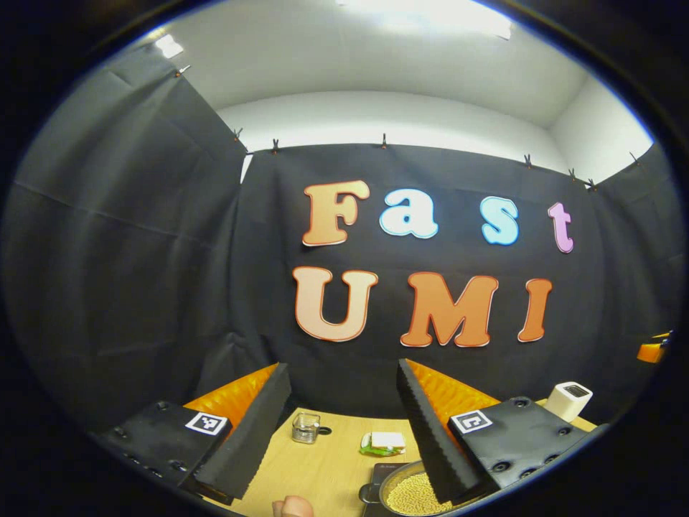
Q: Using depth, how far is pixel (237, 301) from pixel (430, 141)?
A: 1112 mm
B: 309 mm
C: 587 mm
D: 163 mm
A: A
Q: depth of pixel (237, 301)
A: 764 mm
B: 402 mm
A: A
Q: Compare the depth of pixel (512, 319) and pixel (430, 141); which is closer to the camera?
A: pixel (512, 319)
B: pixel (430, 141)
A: A
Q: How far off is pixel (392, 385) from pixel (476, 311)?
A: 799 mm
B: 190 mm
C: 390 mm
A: C
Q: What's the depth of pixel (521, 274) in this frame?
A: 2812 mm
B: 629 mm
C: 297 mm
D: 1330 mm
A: B
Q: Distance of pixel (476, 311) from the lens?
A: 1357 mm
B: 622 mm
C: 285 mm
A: B
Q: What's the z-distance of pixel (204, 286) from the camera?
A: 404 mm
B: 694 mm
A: B
